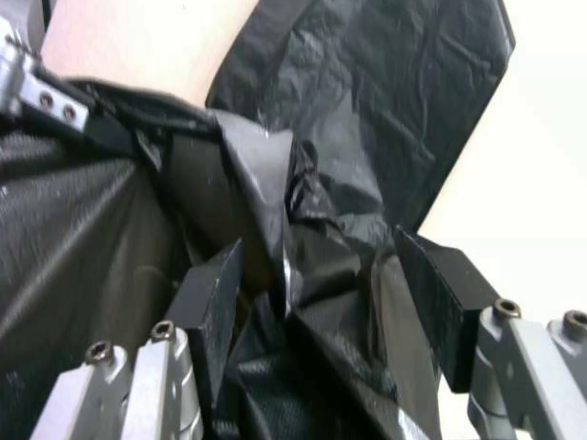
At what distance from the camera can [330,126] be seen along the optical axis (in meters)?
0.389

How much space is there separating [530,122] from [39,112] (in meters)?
0.465

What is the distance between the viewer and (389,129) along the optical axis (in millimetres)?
381

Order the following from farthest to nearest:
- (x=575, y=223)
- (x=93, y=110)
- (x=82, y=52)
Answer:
(x=82, y=52) → (x=575, y=223) → (x=93, y=110)

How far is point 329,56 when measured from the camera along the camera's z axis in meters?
0.390

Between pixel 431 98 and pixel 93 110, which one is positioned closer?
pixel 93 110

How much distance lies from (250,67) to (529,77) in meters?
0.342

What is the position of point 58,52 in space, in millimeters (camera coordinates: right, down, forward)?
(-469, -251, 620)

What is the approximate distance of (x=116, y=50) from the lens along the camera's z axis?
0.570 meters

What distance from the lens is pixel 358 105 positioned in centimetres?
38.6

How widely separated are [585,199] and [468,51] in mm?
186

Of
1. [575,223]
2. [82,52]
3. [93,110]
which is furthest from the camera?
[82,52]

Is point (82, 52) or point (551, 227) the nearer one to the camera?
point (551, 227)

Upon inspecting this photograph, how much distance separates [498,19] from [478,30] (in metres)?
0.024

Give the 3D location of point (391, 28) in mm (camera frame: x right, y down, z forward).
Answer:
(120, -174, 375)

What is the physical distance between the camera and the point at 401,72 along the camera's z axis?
375 millimetres

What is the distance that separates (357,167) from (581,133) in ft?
0.835

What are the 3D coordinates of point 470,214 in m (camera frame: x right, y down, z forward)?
(0.226, -0.005, 0.390)

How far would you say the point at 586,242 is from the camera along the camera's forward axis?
349 millimetres

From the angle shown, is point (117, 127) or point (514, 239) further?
point (514, 239)

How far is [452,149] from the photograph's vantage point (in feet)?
1.211

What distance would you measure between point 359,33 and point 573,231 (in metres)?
0.308

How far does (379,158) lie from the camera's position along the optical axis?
386 mm
